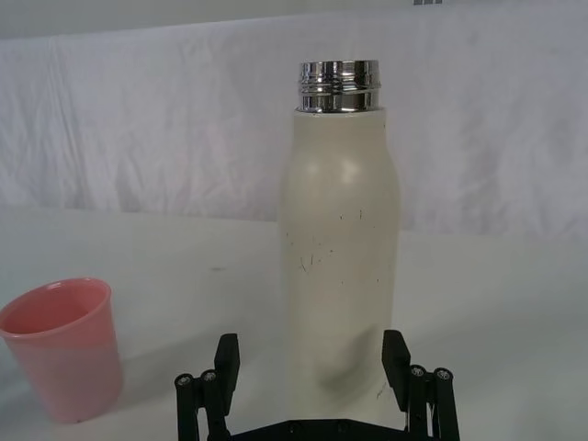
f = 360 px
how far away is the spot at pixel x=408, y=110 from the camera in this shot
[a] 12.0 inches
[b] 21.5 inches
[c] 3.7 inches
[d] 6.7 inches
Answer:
[b] 21.5 inches
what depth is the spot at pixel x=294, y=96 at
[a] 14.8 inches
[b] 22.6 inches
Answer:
[b] 22.6 inches
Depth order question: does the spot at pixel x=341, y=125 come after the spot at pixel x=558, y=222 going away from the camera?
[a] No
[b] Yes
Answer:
[a] No
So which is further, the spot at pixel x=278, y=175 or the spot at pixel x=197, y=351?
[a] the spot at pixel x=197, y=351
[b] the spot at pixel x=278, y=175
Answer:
[b] the spot at pixel x=278, y=175
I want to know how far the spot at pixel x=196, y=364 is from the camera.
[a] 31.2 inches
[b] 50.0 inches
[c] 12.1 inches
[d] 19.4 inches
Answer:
[c] 12.1 inches
